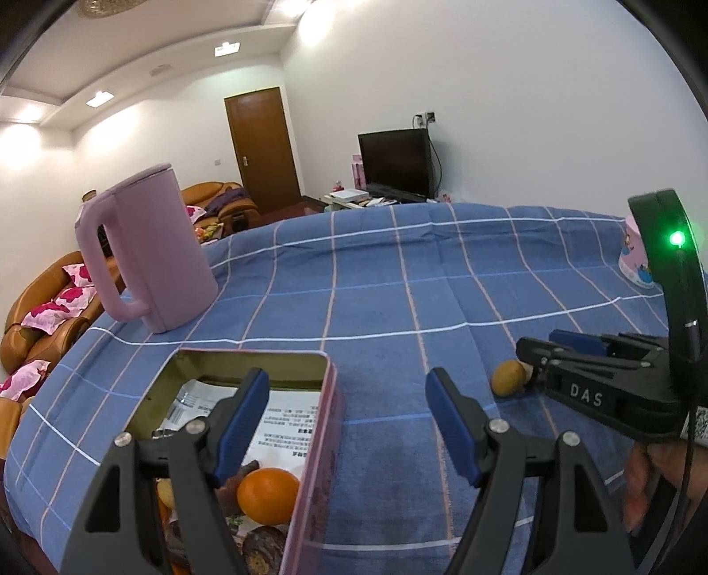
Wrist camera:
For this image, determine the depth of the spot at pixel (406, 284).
Approximately 0.321 metres
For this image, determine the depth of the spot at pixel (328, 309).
Approximately 0.301 metres
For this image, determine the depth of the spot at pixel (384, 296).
Approximately 0.307 metres
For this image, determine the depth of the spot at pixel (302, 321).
Approximately 0.288 metres
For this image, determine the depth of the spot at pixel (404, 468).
Approximately 0.145 metres
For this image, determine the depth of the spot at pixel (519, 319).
Approximately 0.237 metres
